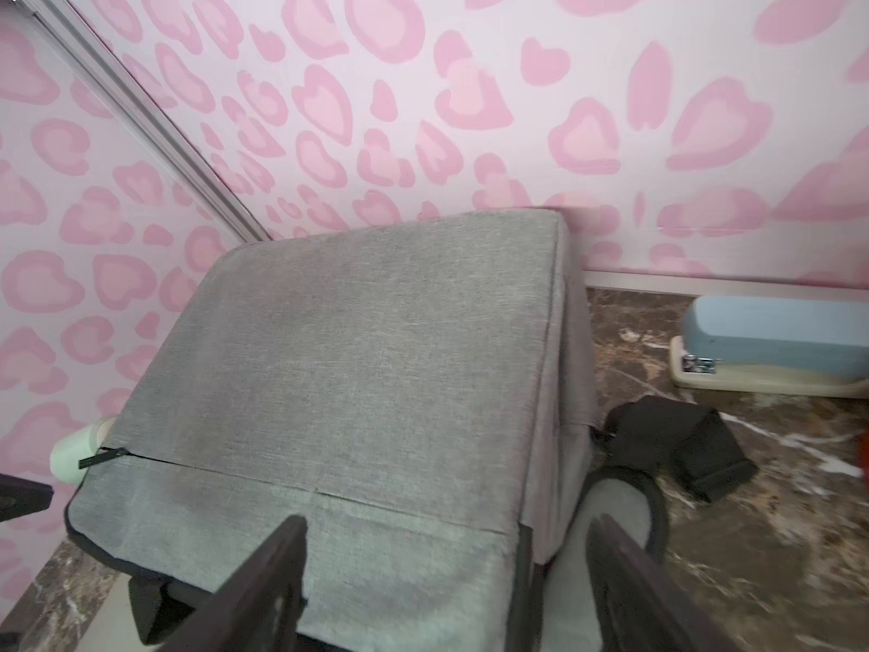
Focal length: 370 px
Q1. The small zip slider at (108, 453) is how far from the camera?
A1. 320 mm

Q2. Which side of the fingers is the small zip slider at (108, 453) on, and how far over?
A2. 296 mm left

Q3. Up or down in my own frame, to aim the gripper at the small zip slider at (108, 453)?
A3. down

